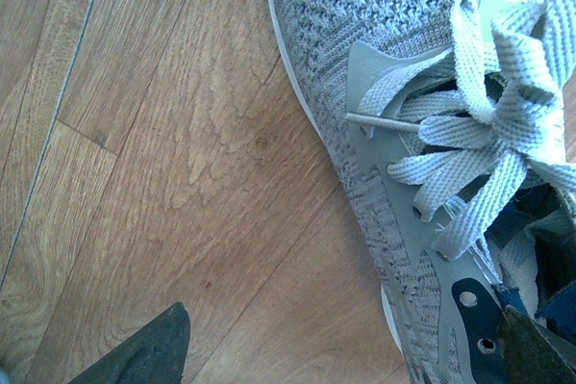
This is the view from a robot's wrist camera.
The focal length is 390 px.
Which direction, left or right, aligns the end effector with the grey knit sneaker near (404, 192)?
Right.
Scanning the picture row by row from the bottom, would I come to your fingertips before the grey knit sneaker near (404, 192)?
Yes.
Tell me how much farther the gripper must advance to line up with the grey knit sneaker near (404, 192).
18 mm.
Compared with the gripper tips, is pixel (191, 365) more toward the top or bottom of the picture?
Bottom.
